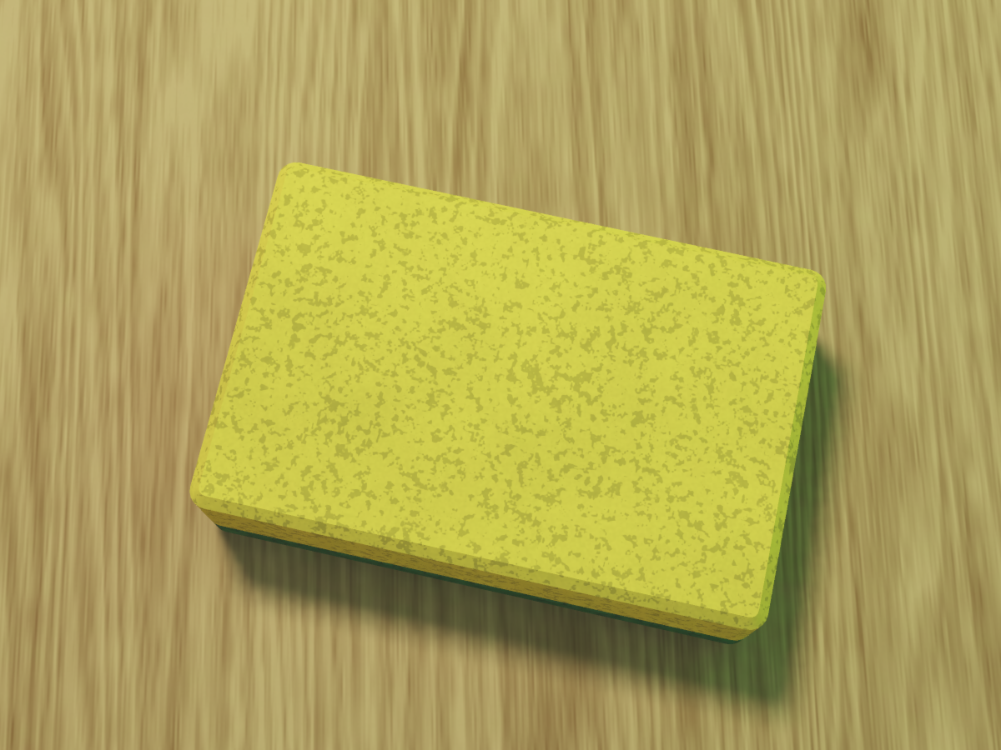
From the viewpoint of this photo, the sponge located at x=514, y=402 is 11.5 inches away.
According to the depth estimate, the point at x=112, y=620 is 12.2 inches from the camera.
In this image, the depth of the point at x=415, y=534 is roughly 11.3 inches.
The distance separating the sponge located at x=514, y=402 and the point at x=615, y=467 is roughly 0.9 inches.
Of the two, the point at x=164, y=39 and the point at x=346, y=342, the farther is the point at x=164, y=39.
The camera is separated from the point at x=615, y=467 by 11.4 inches.
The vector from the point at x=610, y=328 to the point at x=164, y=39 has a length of 4.8 inches.
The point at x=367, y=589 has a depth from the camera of 12.3 inches.
